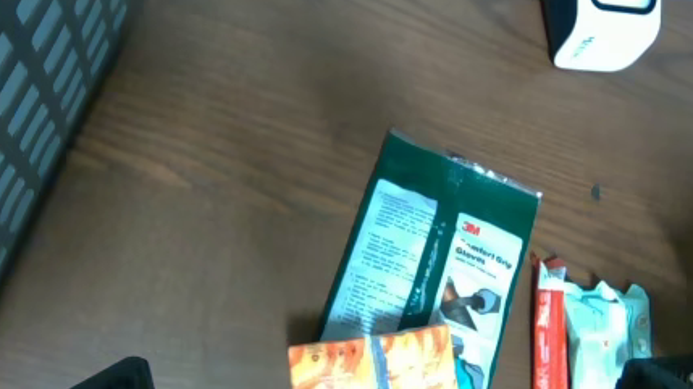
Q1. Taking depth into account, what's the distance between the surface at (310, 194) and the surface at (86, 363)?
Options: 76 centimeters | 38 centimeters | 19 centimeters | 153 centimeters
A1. 19 centimeters

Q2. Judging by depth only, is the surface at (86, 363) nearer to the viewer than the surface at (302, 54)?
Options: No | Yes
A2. Yes

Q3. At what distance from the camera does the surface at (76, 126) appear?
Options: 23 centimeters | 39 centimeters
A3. 39 centimeters

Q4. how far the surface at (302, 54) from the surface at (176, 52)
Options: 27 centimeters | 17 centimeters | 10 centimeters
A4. 10 centimeters

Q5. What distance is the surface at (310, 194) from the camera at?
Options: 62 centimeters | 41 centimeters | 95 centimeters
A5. 41 centimeters

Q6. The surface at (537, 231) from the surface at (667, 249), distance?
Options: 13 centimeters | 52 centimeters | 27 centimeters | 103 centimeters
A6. 13 centimeters

